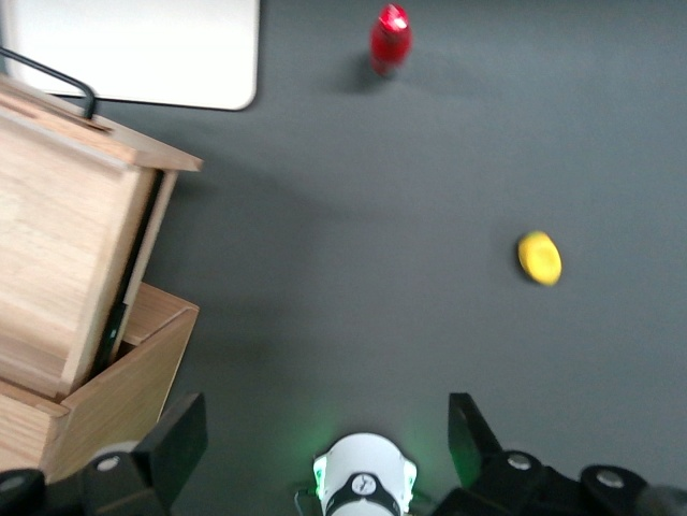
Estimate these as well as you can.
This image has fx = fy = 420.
How far apart, point to point, are point (x=582, y=235) and point (x=375, y=200), in centimetres? -> 33.8 cm
Determine whether point (x=105, y=263) is positioned farther from the camera than point (x=375, y=200). Return a boolean. -> false
So which is further, point (x=324, y=432) or point (x=582, y=235)? -> point (x=324, y=432)
Tell me if point (x=543, y=311) is nearer to the camera than 28 cm. Return a boolean. -> false
What's the distance from my viewpoint to point (x=245, y=283), in centimetres? -> 70.3 cm
What's the depth of point (x=645, y=334) in this frame, in centimetres? -> 69.2 cm
